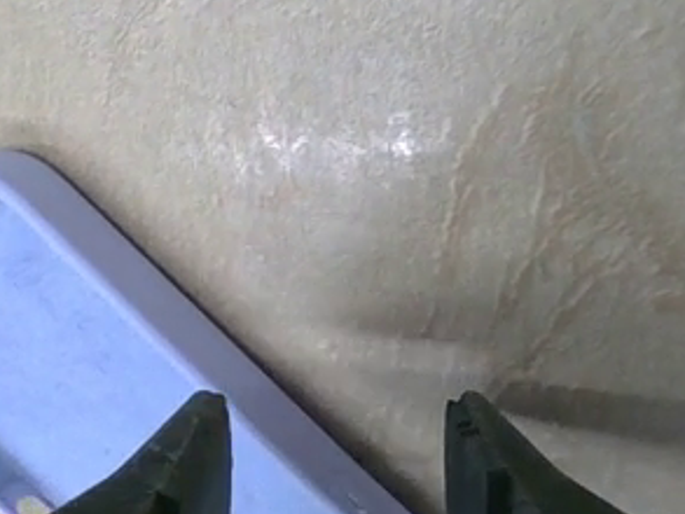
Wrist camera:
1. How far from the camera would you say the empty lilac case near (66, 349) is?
7.4 in
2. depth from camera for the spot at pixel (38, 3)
6.2 in
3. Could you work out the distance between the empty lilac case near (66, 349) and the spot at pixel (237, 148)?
2.4 in
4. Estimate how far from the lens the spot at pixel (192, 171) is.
6.2 in
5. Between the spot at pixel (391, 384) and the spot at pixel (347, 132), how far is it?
1.7 in
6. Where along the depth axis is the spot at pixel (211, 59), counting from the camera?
5.8 in
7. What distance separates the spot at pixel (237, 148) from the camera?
6.0 in
